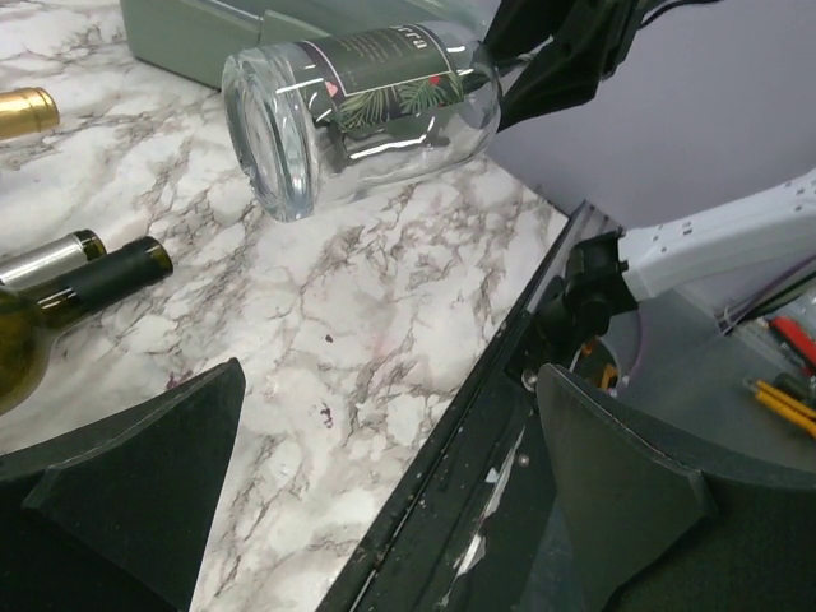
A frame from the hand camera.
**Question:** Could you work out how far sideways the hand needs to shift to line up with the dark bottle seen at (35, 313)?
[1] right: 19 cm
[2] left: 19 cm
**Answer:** [2]

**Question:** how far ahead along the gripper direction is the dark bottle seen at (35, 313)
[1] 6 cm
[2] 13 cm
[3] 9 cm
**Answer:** [3]

